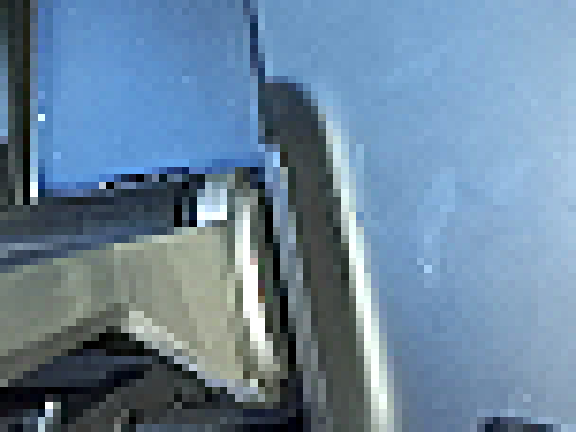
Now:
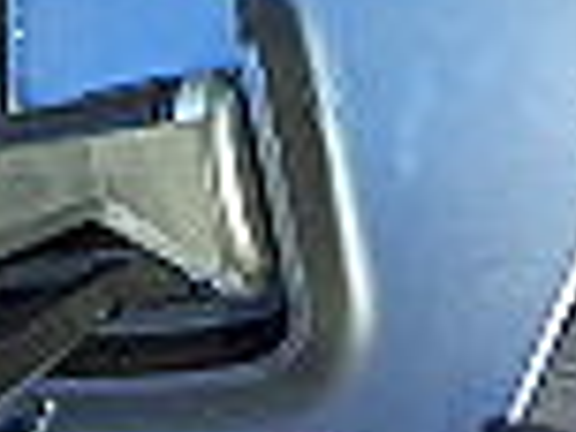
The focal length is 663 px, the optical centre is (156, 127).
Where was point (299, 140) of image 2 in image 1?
[321, 244]
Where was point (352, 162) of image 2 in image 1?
[374, 269]
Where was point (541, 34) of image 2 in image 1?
[565, 148]
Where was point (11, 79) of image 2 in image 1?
[33, 162]
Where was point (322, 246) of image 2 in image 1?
[342, 353]
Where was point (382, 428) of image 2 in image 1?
out of view
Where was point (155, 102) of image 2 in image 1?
[178, 200]
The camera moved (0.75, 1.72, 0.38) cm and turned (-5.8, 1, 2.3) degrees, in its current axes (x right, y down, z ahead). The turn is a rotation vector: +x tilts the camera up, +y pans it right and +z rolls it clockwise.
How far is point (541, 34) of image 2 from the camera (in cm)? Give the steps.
In image 1: (565, 148)
Lens distortion: small
Corrected for the turn = (565, 148) rotated by (5.8, -1, -2.3) degrees = (550, 65)
Disparity in y = 65 - 34 = 31 px
Pixels from centre = 65 - 127 = -62 px
Depth = (focal length × move down - pixels from centre × move ahead) / disparity = (663 × 1.72 - (-62) × 0.38) / 31 = (1140.36 - (-23.56)) / 31 = 1163.92 / 31 = 37.5 cm
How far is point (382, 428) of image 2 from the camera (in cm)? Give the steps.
In image 1: out of view, so can't triangulate
Depth ≈ 38.4 cm
